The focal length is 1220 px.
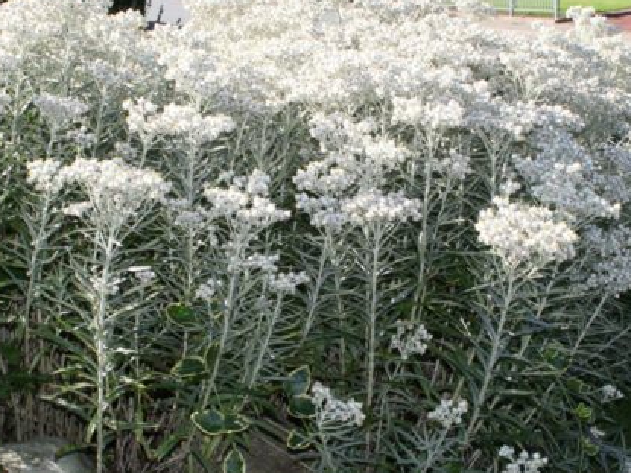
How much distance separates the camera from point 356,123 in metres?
4.71

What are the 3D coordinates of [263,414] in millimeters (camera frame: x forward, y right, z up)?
(4631, -196, -675)

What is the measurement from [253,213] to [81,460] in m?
1.36

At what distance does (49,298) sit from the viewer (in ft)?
14.3

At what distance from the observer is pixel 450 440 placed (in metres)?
4.29

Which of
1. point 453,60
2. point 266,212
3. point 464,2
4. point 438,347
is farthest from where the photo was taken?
point 464,2

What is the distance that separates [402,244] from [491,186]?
0.40 metres

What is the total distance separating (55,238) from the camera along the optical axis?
4516mm

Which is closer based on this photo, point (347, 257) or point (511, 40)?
point (347, 257)

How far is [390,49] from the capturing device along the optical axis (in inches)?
223

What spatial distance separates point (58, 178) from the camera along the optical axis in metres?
3.89

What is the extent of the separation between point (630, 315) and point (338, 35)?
6.39ft

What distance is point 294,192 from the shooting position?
15.5 ft

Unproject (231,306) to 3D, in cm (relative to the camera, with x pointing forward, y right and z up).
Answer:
(411, -28, -24)

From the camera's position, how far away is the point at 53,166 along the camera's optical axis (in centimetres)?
395

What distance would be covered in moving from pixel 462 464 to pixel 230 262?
1210 mm

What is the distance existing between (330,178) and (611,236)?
43.4 inches

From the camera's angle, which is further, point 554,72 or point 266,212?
point 554,72

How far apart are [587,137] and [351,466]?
81.3 inches

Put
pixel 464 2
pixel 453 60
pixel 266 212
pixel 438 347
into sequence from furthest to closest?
pixel 464 2 > pixel 453 60 > pixel 438 347 > pixel 266 212

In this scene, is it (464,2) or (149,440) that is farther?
(464,2)

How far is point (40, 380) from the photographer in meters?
4.47

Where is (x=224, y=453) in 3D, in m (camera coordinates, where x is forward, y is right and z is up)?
(4.45, -0.33, -0.79)
